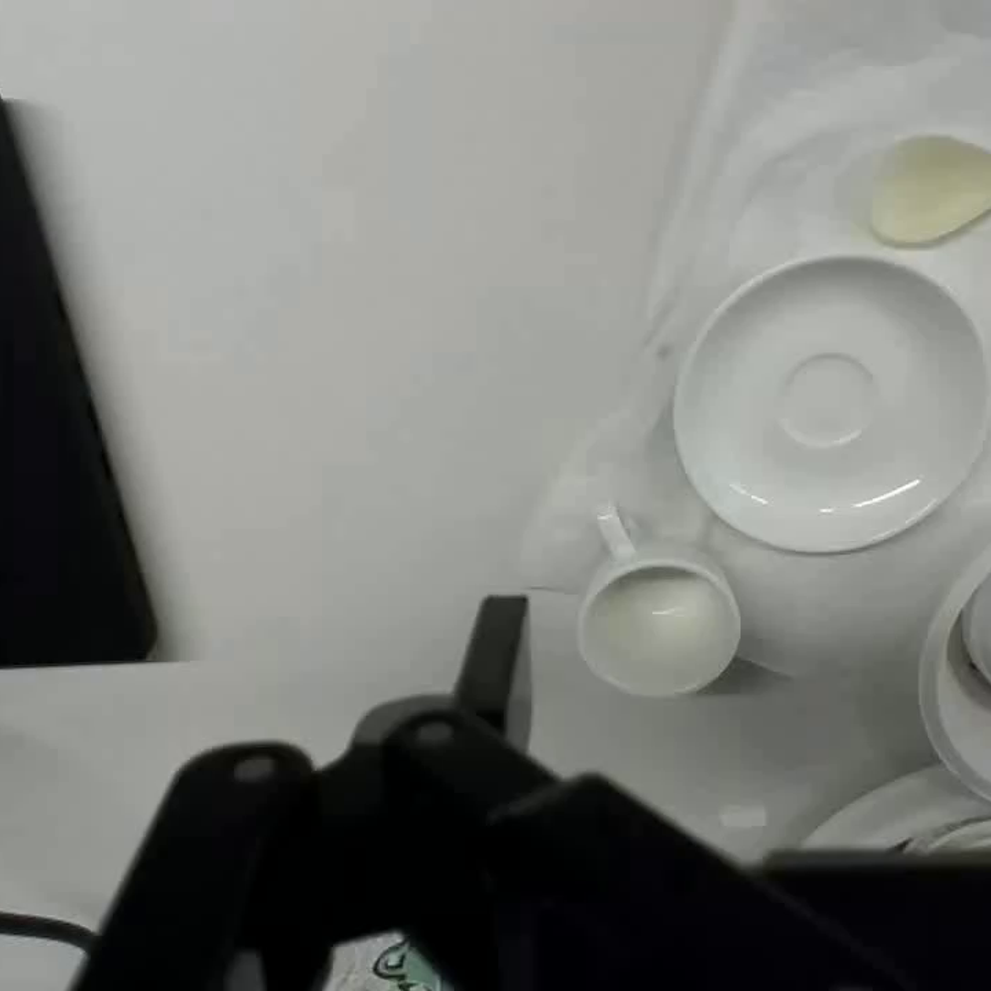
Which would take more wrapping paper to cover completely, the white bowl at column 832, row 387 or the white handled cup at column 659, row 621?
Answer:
the white bowl
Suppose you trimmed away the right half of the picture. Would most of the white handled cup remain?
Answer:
no
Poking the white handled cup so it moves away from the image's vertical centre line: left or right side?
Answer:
left
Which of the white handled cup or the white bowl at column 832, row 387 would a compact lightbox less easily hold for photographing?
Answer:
the white bowl
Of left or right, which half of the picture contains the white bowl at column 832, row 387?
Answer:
right
